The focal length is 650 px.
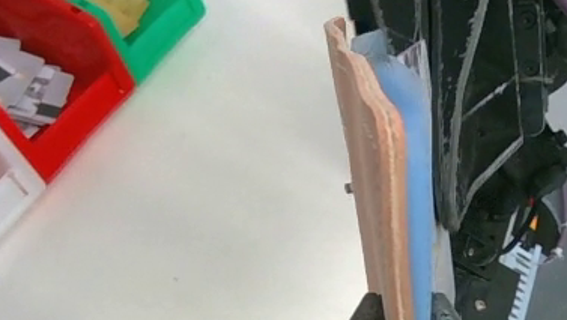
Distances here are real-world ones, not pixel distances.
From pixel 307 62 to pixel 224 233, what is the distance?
0.758 ft

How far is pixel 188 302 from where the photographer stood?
52.6 cm

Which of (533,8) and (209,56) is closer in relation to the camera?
(533,8)

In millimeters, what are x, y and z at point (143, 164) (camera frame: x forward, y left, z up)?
(584, 114, -6)

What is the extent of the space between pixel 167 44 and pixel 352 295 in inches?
11.10

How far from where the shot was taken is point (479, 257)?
615 millimetres

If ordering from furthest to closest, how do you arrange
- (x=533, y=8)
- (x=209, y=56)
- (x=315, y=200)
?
(x=209, y=56) > (x=315, y=200) > (x=533, y=8)

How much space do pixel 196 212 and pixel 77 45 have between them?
0.161 meters

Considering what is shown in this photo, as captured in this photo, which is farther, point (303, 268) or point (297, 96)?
point (297, 96)

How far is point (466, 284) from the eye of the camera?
0.604 meters

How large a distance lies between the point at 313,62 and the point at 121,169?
0.243m

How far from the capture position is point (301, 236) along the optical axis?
1.931 ft

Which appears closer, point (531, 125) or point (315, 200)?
point (531, 125)

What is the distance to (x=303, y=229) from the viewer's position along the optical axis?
0.594m

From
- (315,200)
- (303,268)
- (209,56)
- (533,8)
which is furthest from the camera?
(209,56)

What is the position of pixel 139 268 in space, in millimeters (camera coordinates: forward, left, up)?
(531, 109, -85)

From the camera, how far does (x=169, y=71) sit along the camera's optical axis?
648 millimetres

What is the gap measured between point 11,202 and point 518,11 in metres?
0.389

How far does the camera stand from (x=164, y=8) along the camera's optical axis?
26.25 inches

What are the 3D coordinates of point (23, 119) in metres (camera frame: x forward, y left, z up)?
(0.556, 0.196, 0.029)

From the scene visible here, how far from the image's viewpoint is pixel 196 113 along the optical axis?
0.631 m

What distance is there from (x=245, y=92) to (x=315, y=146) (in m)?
0.085

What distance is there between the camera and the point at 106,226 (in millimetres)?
543
